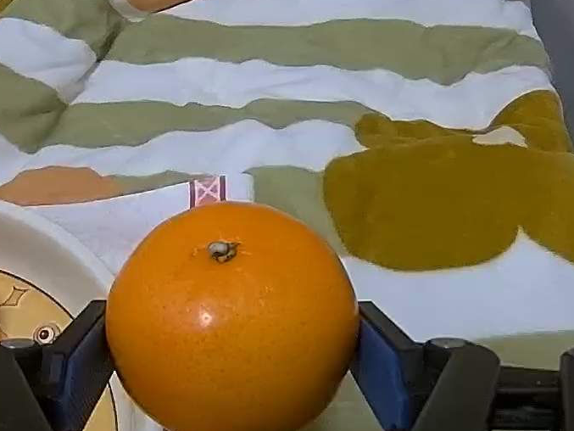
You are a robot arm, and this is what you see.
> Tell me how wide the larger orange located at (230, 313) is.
4.9 cm
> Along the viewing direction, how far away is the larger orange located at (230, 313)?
11.3 cm
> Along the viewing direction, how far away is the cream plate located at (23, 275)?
25.4 cm
